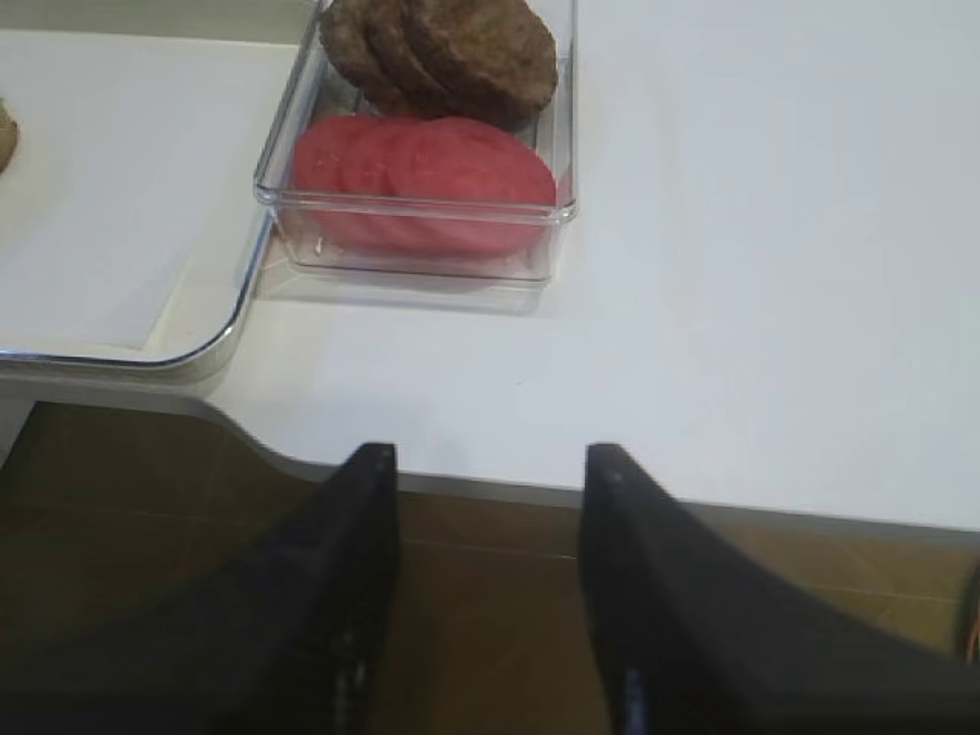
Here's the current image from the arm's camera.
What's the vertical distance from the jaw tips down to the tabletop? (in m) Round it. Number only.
0.14
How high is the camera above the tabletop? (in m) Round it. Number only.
0.26
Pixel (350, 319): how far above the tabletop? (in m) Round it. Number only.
0.00
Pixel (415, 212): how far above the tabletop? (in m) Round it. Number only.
0.04
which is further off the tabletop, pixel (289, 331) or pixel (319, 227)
pixel (319, 227)
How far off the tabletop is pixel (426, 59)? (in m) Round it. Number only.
0.04
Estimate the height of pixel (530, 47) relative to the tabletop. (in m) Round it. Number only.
0.03
